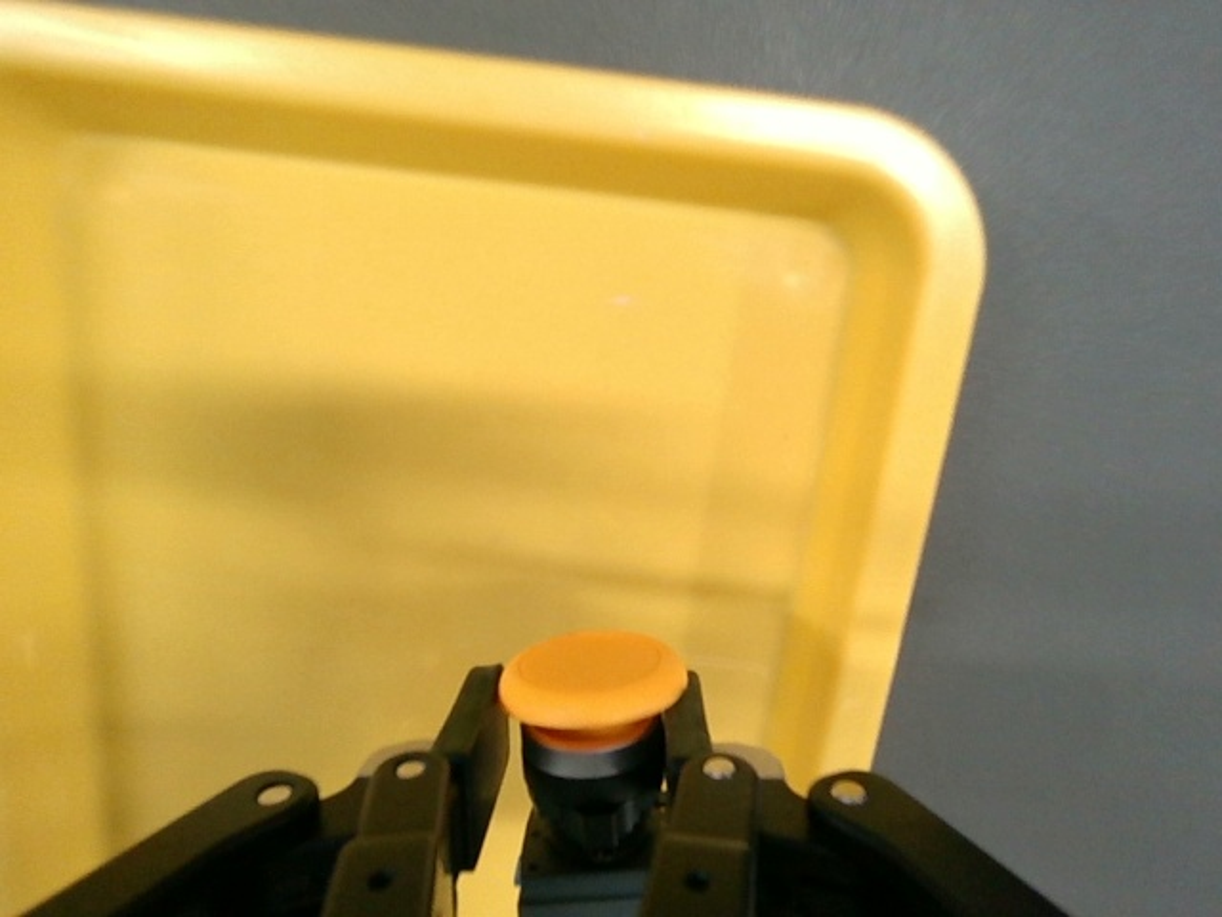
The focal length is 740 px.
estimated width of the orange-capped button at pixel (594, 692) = 36 millimeters
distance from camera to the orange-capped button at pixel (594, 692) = 136 millimeters
